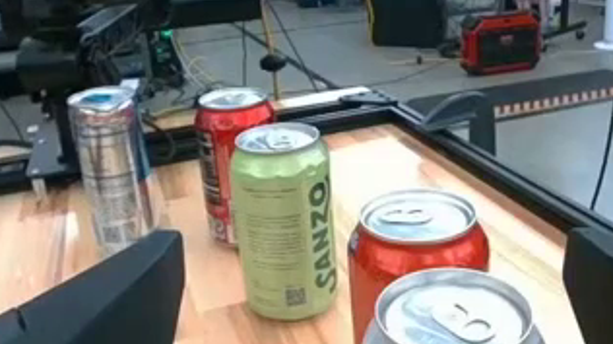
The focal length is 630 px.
Query: If a horizontal line sweeps up the photo from its bottom edge, which would it touch first, the red can located at (235, 109) or the pale can located at (278, 170)? Format: JSON
Result: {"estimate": "the pale can"}
Query: If the picture loses rows of pixels from its top, does the pale can located at (278, 170) outlast the red can located at (235, 109)? Format: JSON
Result: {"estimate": "yes"}
